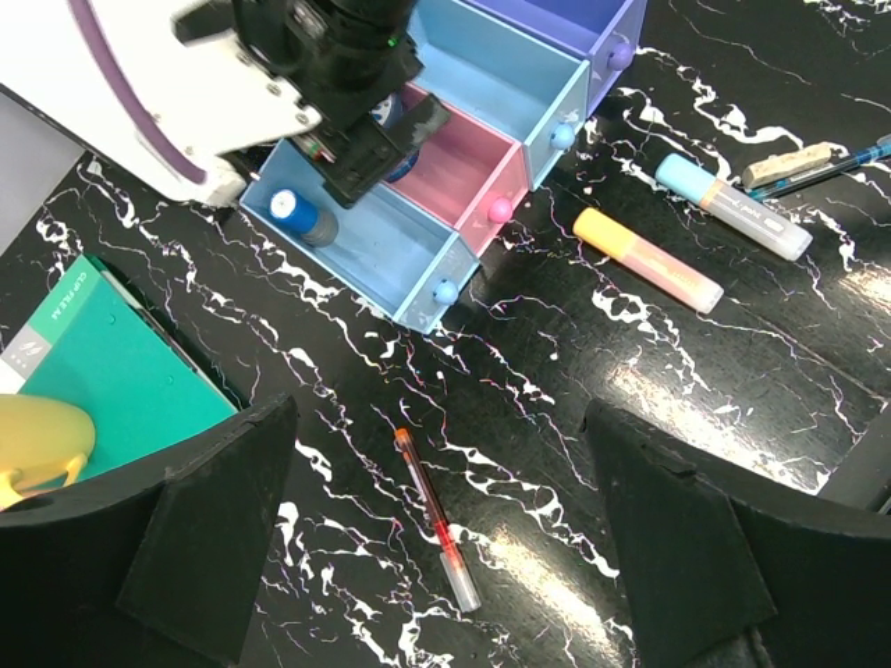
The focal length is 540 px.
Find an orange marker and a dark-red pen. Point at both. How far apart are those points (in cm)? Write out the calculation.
Orange marker: pixel (648, 259), depth ~ 39.8 cm
Dark-red pen: pixel (433, 519), depth ~ 40.8 cm
Offset in the image plane ~ 25.1 cm
Depth offset = 40.8 - 39.8 = 1.0 cm
Straight-line distance = sqrt(offset in the image plane**2 + depth offset**2) = sqrt(25.1**2 + 1.0**2) = 25.1 cm
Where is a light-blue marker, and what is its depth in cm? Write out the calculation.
Pixel: (731, 208)
Edge pixels: (661, 164), (805, 251)
Span in the image = sqrt((805 - 661)**2 + (251 - 164)**2) = 168 px
Real span ~ 11.9 cm
Distance = focal length * real span / span in the image = 540 * 11.9 / 168 = 38.2 cm
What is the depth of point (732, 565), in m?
0.076
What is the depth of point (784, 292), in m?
0.390
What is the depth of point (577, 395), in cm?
40.8
